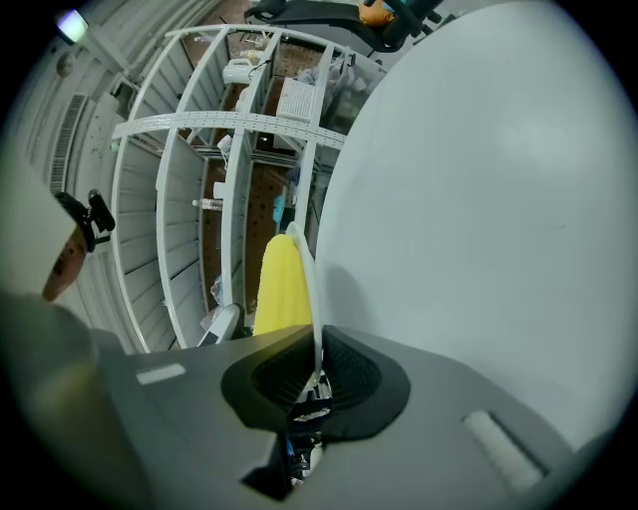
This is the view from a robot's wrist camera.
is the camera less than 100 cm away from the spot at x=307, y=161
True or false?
True.
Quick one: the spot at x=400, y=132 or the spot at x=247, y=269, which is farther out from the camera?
Looks like the spot at x=247, y=269.
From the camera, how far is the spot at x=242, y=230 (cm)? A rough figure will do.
The depth is 126 cm.
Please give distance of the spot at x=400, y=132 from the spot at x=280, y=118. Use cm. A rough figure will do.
Somewhere around 90 cm.
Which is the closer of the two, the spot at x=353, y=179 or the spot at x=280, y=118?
The spot at x=353, y=179 is closest.
